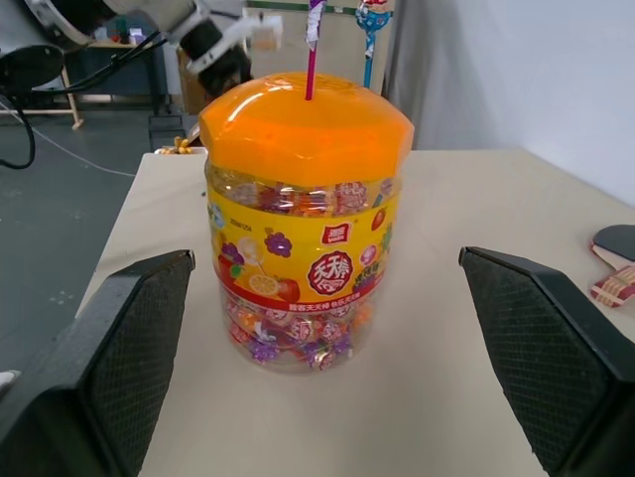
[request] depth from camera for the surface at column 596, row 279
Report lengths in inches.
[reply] 15.8 in
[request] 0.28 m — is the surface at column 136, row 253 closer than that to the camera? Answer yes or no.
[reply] no
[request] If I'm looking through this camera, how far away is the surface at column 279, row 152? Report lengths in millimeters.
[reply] 199 mm
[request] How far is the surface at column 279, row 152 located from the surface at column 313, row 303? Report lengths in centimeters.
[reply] 9.9 cm
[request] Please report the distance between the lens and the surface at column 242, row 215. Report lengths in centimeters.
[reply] 22.3 cm
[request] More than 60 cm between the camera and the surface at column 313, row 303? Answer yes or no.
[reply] no
